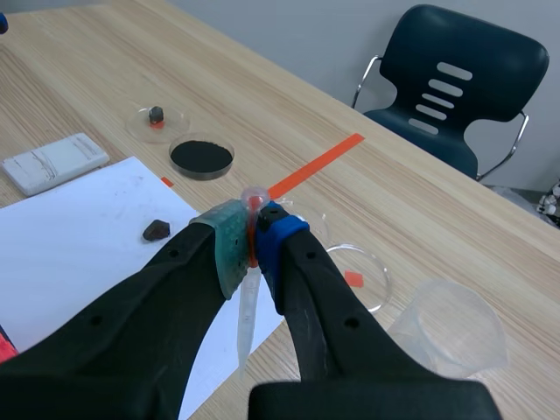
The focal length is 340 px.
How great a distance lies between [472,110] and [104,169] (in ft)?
3.60

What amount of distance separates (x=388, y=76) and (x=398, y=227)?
0.83 metres

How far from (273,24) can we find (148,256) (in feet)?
3.59

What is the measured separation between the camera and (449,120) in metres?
1.17

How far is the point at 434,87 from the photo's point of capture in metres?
1.11

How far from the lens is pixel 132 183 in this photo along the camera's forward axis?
425 mm

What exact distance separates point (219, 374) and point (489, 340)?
224 millimetres

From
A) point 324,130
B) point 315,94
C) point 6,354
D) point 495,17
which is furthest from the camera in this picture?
point 495,17

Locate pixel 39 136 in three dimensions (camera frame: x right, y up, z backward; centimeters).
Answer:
(-32.7, 9.4, -44.9)

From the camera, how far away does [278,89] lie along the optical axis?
0.65 meters

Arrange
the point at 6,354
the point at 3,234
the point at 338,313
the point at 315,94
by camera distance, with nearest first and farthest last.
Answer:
the point at 338,313 < the point at 6,354 < the point at 3,234 < the point at 315,94

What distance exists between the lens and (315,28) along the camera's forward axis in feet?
3.89

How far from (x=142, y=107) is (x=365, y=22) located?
0.91m

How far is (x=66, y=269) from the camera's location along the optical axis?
0.34 metres

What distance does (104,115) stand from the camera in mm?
504

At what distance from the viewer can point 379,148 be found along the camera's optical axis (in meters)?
0.58

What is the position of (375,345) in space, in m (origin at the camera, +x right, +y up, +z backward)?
(0.016, -0.025, -0.061)

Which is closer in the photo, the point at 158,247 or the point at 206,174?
the point at 158,247

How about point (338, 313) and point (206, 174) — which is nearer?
point (338, 313)

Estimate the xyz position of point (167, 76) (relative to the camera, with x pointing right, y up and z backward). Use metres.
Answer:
(-0.211, 0.235, -0.608)

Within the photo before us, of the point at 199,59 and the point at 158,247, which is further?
the point at 199,59

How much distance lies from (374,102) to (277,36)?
1.458 feet

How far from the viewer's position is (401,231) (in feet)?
1.50
